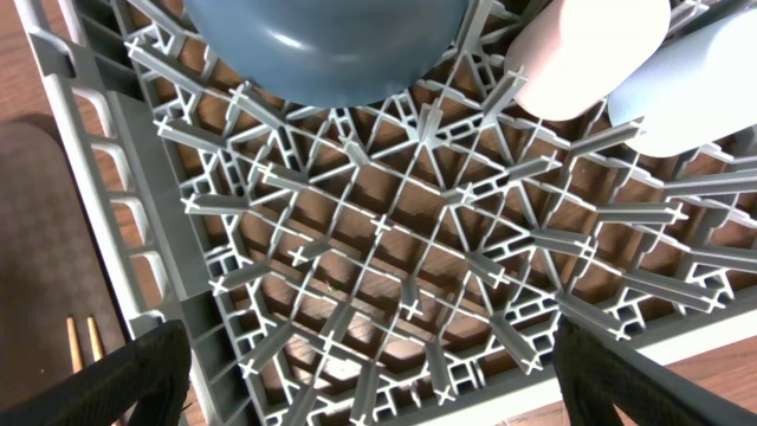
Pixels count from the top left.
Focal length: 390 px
Question: side-to-side offset of the dark blue bowl near (332, 52) from fingertips
Answer: 2.6 centimetres left

Question: Up or down, in the image from the gripper's camera, to point the fingers at the dark blue bowl near (332, 52)?
Answer: up

Question: Determine if the end effector, advanced 30 centimetres along its pointing direction, would still be short of the dark blue bowl near (332, 52).
Answer: no

